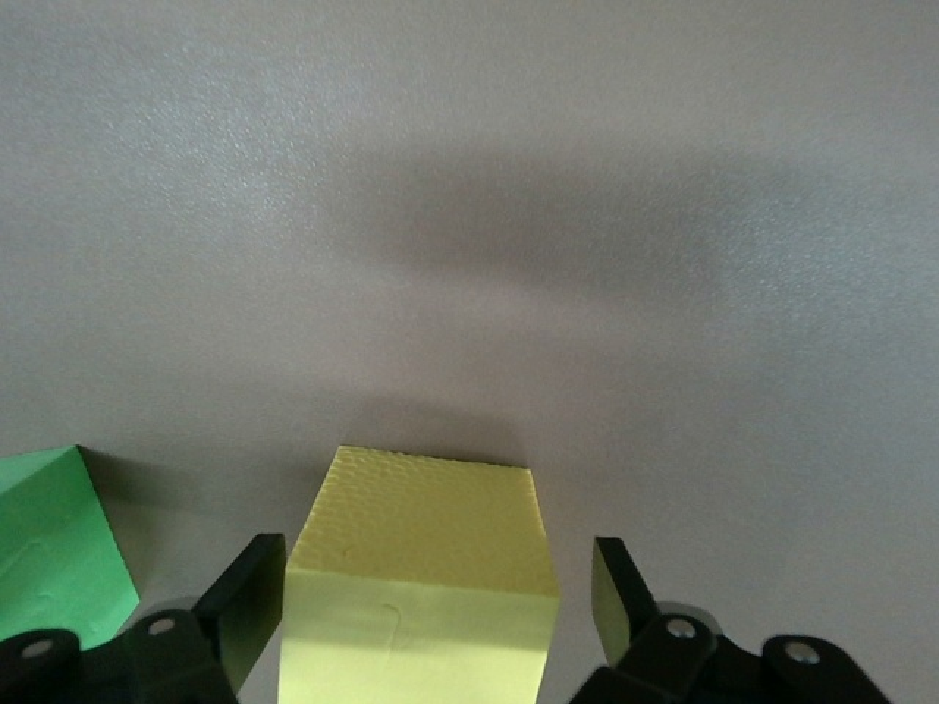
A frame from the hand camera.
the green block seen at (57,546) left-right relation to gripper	left
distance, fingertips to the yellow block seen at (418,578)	1.7 inches
